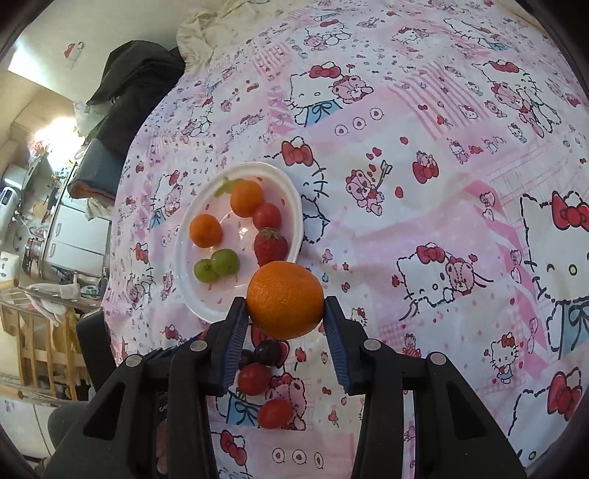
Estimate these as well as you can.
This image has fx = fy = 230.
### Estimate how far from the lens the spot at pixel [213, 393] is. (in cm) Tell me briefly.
Around 6.3 cm.

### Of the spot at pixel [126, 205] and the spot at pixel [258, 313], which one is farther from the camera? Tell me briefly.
The spot at pixel [126, 205] is further.

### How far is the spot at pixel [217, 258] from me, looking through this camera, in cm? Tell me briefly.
Maybe 25.3 cm.

